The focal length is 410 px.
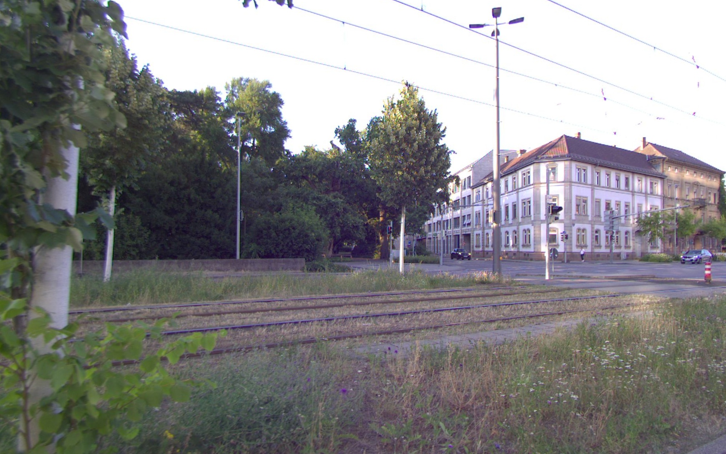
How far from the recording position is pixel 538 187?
2001 inches

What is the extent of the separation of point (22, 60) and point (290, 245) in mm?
24796

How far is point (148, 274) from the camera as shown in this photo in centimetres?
1172

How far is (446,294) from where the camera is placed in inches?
426

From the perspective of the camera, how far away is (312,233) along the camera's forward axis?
2689 centimetres

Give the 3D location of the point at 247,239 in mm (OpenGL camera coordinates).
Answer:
(-7418, -781, -26645)

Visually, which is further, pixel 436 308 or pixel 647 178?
pixel 647 178

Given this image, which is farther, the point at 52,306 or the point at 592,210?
the point at 592,210

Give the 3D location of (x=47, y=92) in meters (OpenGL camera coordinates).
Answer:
(-1.47, 0.60, -1.98)

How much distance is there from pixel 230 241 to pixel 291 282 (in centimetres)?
1351

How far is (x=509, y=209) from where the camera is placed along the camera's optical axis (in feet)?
192

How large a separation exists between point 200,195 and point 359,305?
1834 cm

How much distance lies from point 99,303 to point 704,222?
259ft

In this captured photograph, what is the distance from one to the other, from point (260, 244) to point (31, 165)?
2456 cm

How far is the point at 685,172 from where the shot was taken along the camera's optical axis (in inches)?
2595

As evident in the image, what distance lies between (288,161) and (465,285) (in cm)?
3321

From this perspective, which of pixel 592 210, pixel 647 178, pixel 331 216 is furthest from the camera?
pixel 647 178

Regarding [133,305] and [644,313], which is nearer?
[644,313]

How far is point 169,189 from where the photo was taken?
23091mm

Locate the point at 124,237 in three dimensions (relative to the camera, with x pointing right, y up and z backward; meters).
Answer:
(-12.62, -0.55, -22.18)

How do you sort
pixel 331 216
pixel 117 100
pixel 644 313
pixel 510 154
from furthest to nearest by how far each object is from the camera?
pixel 510 154
pixel 331 216
pixel 644 313
pixel 117 100

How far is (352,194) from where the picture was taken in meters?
50.0

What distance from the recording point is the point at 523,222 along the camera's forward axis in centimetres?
5378
